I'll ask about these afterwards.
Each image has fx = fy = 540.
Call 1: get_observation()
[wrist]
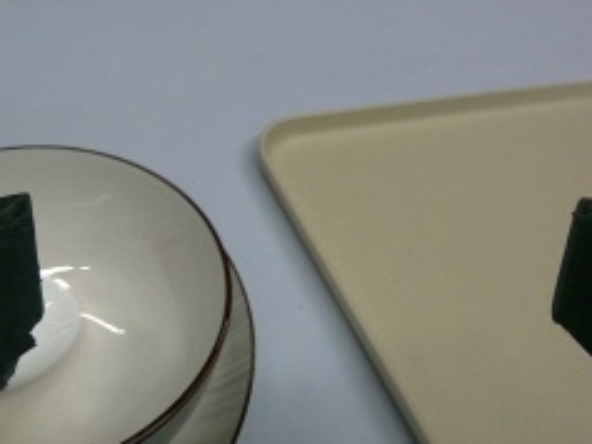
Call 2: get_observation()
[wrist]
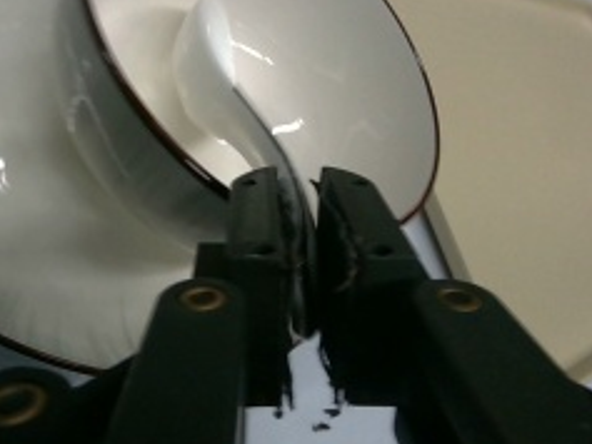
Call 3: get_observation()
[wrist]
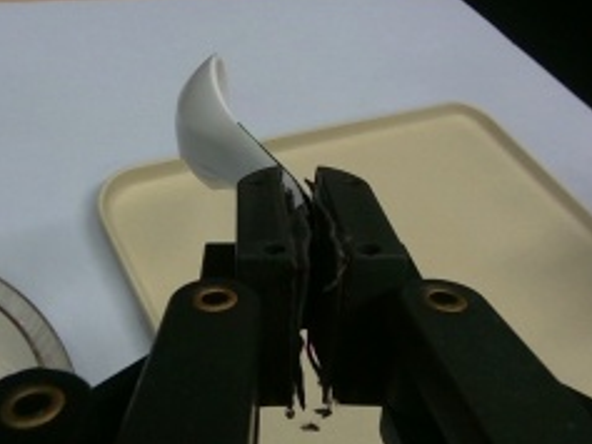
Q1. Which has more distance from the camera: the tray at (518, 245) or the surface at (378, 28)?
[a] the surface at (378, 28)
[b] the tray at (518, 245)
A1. a

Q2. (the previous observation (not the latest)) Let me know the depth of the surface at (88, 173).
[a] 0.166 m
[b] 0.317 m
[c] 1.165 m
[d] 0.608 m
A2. a

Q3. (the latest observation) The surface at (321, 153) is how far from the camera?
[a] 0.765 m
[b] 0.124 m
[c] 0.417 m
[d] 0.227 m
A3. c

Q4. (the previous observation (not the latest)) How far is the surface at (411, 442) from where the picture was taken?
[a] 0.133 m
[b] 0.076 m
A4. b

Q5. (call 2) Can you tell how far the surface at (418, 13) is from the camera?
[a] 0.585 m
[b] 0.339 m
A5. b

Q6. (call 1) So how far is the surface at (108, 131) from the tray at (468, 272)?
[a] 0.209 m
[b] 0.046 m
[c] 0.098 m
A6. a

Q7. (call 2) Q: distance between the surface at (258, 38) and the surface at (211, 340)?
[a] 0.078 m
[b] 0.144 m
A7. b

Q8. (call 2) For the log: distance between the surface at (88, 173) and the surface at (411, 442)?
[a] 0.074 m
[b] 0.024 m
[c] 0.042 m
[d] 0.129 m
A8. d

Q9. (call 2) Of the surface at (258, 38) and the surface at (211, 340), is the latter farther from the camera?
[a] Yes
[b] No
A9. b

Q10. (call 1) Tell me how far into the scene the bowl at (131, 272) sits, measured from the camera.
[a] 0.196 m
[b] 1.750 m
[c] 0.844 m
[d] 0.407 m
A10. a

